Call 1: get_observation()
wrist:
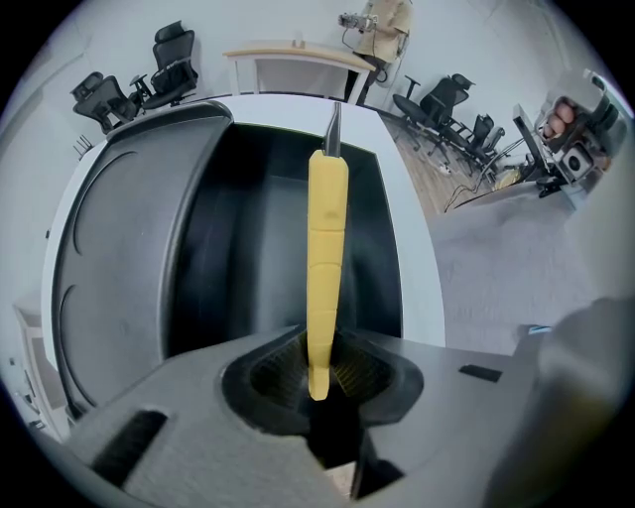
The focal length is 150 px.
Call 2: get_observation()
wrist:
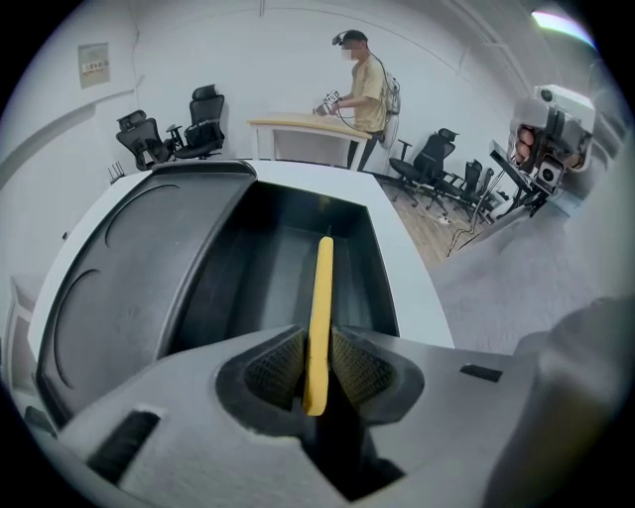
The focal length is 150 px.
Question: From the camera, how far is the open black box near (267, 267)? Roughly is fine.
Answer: 15 centimetres

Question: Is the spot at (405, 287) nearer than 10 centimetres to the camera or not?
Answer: No

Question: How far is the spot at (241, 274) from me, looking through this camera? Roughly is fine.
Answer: 13 centimetres

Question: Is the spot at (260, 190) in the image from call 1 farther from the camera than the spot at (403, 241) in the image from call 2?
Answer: No

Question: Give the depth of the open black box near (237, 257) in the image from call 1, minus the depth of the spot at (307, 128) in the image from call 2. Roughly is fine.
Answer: -84 centimetres

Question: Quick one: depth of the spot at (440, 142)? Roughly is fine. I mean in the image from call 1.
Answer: 165 centimetres

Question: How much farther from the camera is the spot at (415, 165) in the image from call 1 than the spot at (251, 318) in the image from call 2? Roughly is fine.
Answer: 140 centimetres

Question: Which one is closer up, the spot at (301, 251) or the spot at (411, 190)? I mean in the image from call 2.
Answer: The spot at (301, 251)

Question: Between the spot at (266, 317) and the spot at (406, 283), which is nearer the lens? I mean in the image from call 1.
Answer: The spot at (266, 317)

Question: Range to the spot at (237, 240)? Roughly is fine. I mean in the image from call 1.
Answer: 12 centimetres

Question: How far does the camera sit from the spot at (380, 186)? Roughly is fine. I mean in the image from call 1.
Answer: 11 centimetres

